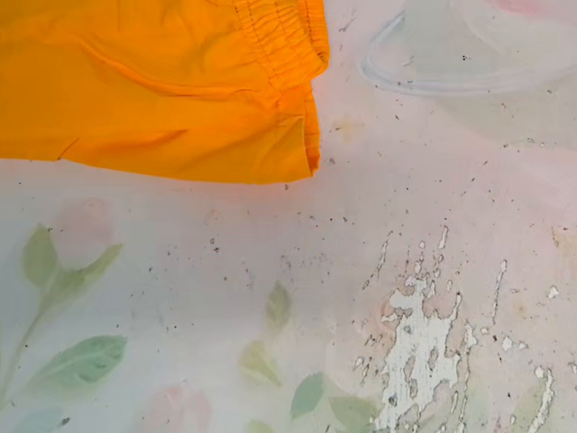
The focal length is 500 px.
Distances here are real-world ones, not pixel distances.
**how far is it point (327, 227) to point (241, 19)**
About 146 mm apart.

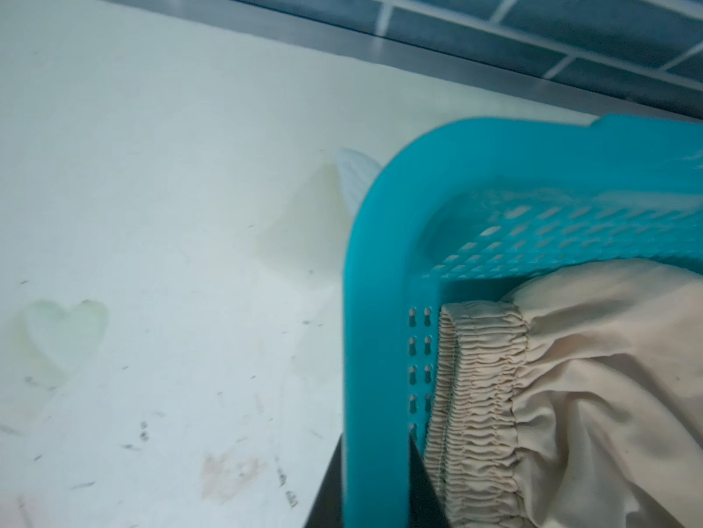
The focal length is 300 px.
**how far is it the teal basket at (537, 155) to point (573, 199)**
About 24 mm apart.

